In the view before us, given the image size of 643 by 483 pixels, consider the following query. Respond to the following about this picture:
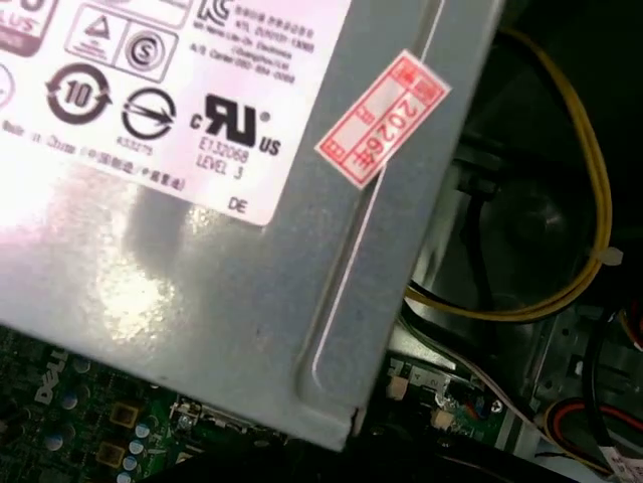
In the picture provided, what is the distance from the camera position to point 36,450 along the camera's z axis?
18.0cm

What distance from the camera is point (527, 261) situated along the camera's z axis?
0.196 metres

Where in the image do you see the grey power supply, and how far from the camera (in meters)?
(202, 253), 0.043 meters

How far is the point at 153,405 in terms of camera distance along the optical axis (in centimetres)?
18.1

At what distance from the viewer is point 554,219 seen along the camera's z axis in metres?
0.197

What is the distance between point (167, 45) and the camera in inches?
1.72

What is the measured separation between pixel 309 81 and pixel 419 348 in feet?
0.553

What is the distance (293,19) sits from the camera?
0.144 feet

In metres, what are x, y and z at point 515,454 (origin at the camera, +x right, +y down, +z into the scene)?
(0.092, 0.099, 0.186)

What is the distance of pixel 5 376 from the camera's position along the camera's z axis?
0.597 feet

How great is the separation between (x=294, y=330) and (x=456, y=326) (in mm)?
167

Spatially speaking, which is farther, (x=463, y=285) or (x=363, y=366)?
(x=463, y=285)

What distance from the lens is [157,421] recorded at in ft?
0.592

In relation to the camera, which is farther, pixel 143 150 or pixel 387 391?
pixel 387 391

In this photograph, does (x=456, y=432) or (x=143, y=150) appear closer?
(x=143, y=150)

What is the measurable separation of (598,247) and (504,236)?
0.267 feet

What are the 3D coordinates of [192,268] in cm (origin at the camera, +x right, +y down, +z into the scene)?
(-1.4, 0.2, 4.3)

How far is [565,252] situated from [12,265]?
217mm
